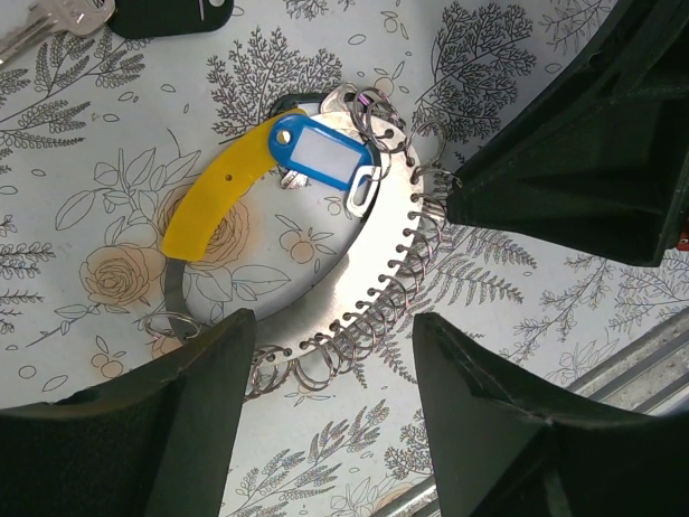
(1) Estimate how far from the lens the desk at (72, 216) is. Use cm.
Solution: Estimated at 17.1 cm.
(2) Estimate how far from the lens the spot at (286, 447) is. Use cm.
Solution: Estimated at 21.6 cm.
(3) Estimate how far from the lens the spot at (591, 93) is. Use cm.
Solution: Estimated at 13.8 cm.
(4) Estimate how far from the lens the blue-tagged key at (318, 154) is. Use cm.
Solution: Estimated at 18.3 cm.
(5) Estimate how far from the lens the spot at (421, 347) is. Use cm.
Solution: Estimated at 14.4 cm.
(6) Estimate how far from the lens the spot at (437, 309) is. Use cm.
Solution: Estimated at 22.2 cm.
